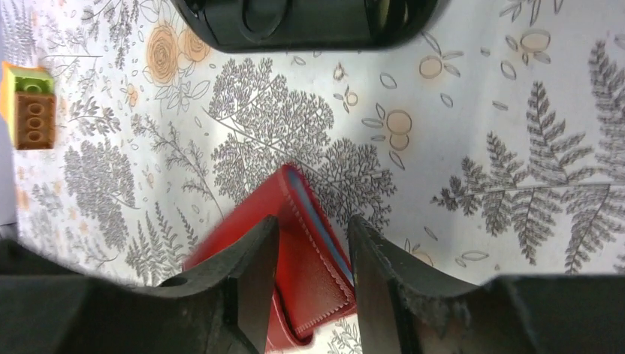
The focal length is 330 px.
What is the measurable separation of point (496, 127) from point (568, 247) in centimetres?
4.7

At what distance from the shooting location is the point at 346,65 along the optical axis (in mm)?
146

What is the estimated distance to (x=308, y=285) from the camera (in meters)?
0.150

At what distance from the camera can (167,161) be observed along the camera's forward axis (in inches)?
9.37

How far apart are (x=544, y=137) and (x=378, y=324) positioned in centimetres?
8.4

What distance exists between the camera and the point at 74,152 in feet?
1.106

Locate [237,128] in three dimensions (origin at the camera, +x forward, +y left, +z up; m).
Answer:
(0.192, 0.044, 0.029)

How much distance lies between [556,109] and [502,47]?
27 millimetres

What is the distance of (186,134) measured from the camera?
8.68 inches

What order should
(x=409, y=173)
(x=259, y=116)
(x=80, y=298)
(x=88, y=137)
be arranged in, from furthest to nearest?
(x=88, y=137), (x=259, y=116), (x=409, y=173), (x=80, y=298)

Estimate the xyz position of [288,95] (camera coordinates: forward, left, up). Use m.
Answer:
(0.167, 0.013, 0.042)

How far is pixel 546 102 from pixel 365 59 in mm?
70

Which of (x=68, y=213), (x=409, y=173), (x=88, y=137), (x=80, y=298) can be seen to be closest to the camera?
(x=80, y=298)

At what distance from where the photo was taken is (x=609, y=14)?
0.095 meters

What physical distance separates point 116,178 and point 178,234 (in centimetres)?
9.8

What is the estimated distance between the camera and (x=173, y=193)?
0.238 m

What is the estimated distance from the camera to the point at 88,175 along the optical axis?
324 millimetres

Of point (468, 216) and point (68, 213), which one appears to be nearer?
point (468, 216)

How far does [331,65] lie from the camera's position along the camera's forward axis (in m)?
0.150

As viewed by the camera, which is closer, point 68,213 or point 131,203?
point 131,203

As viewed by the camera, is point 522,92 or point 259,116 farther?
point 259,116

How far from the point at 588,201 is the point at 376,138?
7.6 cm

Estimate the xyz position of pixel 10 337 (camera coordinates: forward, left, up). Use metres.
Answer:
(0.030, 0.028, -0.015)
